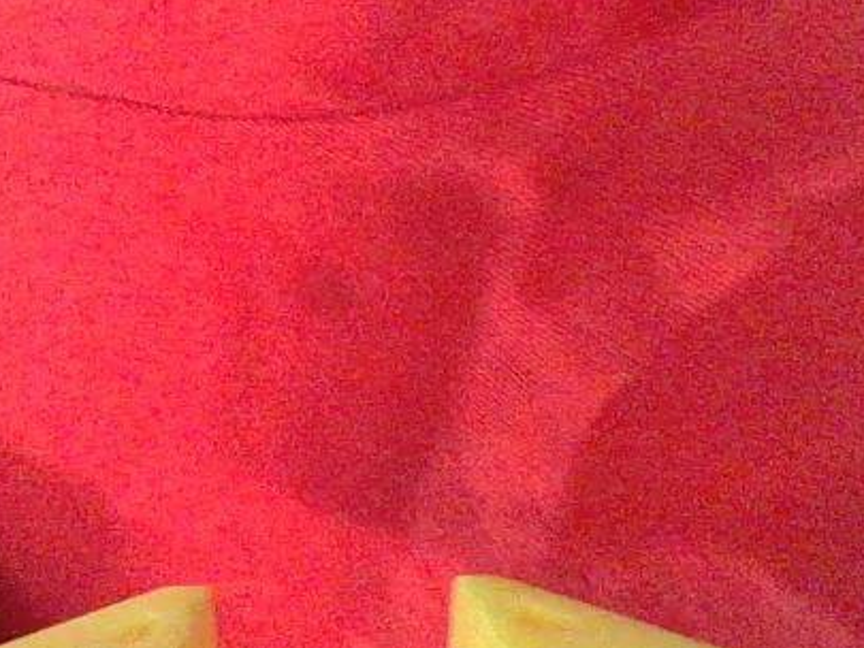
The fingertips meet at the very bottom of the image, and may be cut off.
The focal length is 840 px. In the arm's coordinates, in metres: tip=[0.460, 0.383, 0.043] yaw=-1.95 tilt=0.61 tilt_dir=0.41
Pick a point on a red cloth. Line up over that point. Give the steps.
Red cloth: at (318, 207)
Spot straight below the gripper: (379, 583)
Error right in the image: about -0.006 m
Error up in the image: about 0.048 m
Image right, in the arm's axes = (cos(yaw), sin(yaw)) = (cos(-1.95), sin(-1.95)) = (-0.370, -0.929)
Image up, in the arm's axes = (-sin(yaw), cos(yaw)) = (0.929, -0.370)
Move = error right * image right + error up * image up = -0.006 * (-0.370, -0.929) + 0.048 * (0.929, -0.370) = (0.047, -0.012) m
Target = tip + move = (0.460, 0.383) + (0.047, -0.012) = (0.507, 0.371) m
Distance to move = sqrt(0.047^2 + (-0.012)^2) = 0.049 m
Lined up to begin with (within 0.02 m)? 0.049 >= 0.02, so no
